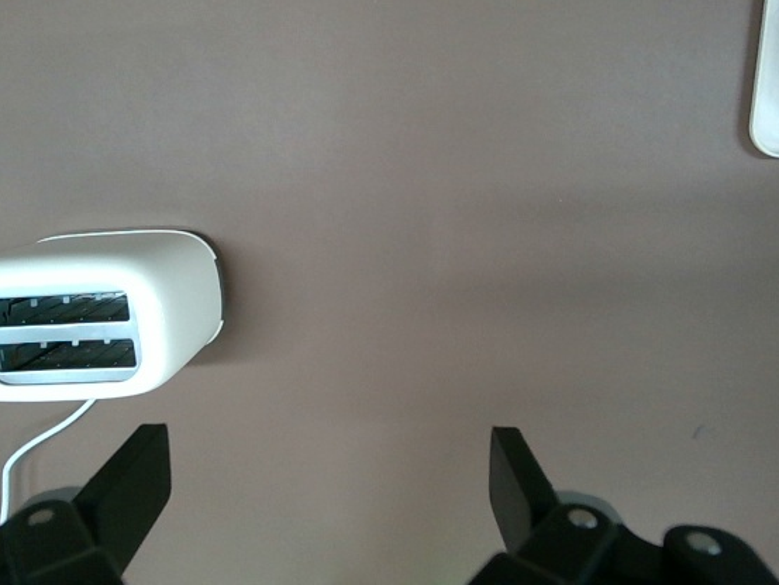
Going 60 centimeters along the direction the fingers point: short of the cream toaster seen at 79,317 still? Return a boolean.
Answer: false
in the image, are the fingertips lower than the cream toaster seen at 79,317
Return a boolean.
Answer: True.
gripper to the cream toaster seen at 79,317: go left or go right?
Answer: Left, I think.
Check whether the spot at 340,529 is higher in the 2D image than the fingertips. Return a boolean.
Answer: False.
